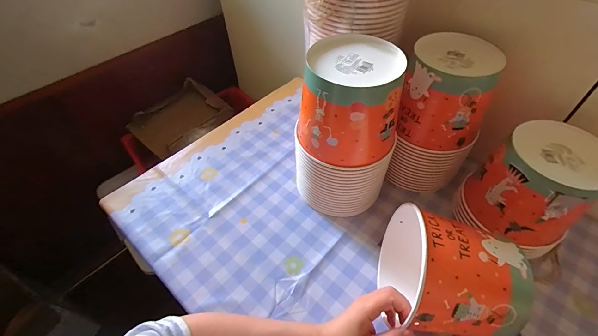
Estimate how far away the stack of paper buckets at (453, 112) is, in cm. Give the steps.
Opposite edges: (468, 34), (419, 192)
Actual size ≈ 29.5 cm
Size in pixels = √((468 - 419)² + (192 - 34)²) = 165 px
Focal length ≈ 300 px
Distance = focal length × actual size / size in pixels = 300 × 29.5 / 165 = 53.6 cm
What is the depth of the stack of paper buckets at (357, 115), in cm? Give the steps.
Opposite edges: (360, 34), (334, 216)
Actual size ≈ 30.5 cm
Size in pixels = √((360 - 334)² + (216 - 34)²) = 184 px
Distance = focal length × actual size / size in pixels = 300 × 30.5 / 184 = 49.7 cm
